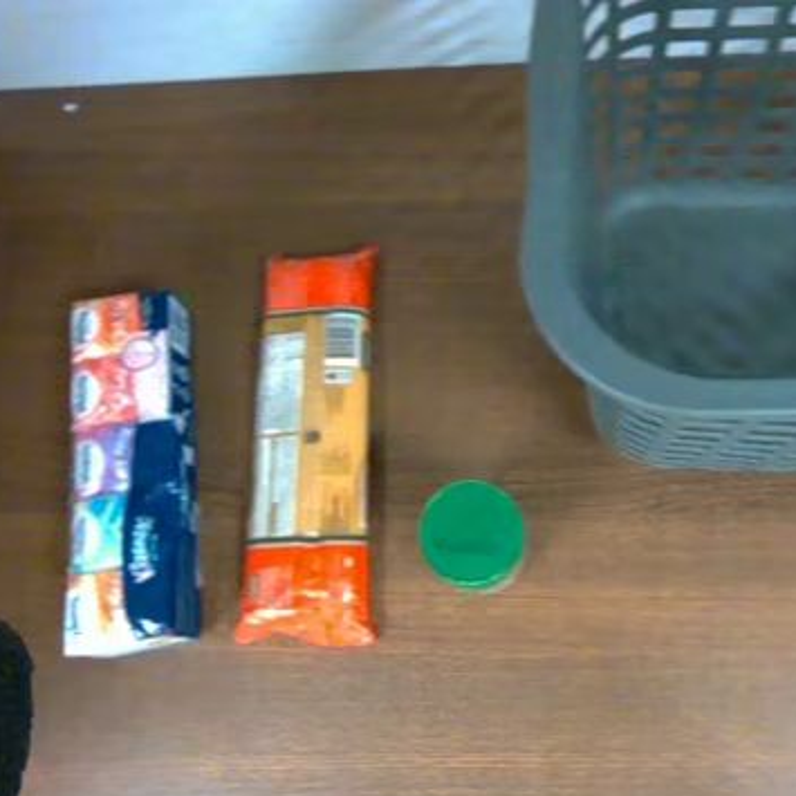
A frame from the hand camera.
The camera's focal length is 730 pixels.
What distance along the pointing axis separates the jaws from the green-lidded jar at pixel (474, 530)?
The green-lidded jar at pixel (474, 530) lies ahead of the gripper tips, along the gripper axis, by 30.2cm.

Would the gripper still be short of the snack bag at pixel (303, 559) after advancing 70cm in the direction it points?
Nope.

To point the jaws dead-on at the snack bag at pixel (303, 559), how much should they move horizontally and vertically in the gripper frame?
The alignment correction needed for the snack bag at pixel (303, 559) in the end effector's frame is 12.9cm to the left and 24.8cm down.

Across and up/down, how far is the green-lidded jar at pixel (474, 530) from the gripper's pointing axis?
The alignment correction needed for the green-lidded jar at pixel (474, 530) in the end effector's frame is 0.8cm to the left and 19.6cm down.

